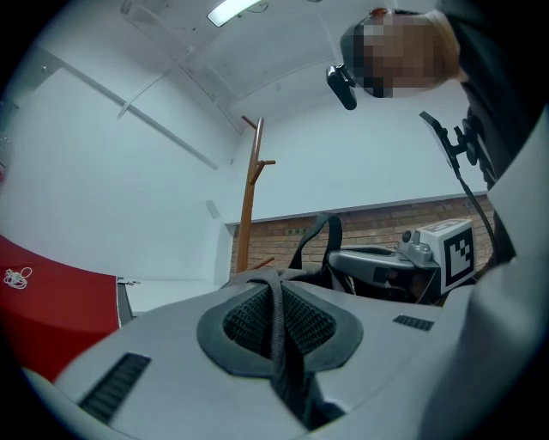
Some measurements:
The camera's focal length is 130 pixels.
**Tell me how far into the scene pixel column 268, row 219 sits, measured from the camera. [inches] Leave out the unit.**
47.2

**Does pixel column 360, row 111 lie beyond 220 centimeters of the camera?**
no

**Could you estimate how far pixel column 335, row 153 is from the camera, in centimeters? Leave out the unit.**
102.0

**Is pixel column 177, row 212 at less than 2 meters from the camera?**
yes

